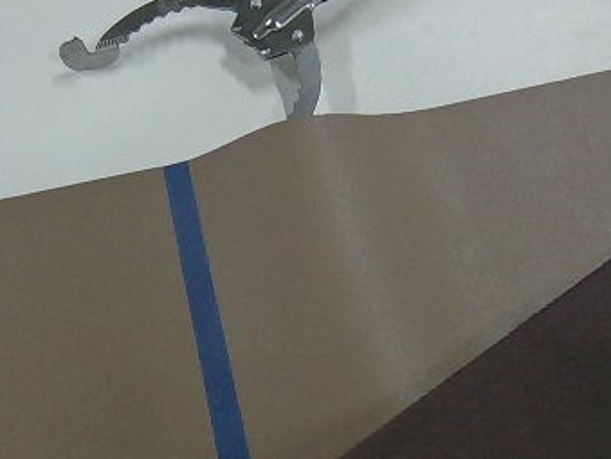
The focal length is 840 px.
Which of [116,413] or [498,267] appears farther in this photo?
[498,267]

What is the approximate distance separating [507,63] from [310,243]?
0.780 ft

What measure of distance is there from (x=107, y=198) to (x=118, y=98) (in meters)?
0.180

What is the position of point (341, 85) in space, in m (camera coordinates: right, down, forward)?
(0.020, -0.082, 0.484)

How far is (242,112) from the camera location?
474 mm

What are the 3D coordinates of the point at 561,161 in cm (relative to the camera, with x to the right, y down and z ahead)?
(9.5, -2.5, 32.2)

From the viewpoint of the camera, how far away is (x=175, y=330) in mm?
288

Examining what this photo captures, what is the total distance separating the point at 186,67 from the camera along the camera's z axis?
494 millimetres

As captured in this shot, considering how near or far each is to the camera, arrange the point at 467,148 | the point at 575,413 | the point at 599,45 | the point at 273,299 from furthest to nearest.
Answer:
the point at 599,45 → the point at 467,148 → the point at 273,299 → the point at 575,413

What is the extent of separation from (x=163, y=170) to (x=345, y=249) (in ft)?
0.258

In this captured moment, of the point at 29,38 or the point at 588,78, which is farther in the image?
the point at 29,38

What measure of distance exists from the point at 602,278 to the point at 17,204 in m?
0.215

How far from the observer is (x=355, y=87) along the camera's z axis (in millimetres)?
483

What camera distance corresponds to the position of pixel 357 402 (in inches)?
10.77

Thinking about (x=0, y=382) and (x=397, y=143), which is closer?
(x=0, y=382)

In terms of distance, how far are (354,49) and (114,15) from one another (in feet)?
0.496

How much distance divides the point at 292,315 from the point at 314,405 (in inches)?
1.32

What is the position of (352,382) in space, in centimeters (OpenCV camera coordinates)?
(1.5, 5.1, 27.7)

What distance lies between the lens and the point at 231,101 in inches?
18.82

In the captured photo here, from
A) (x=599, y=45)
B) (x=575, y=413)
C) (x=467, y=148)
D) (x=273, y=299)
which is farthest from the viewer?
(x=599, y=45)

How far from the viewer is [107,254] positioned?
12.00 inches

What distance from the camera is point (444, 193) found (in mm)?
315

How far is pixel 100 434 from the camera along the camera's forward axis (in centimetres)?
26.9
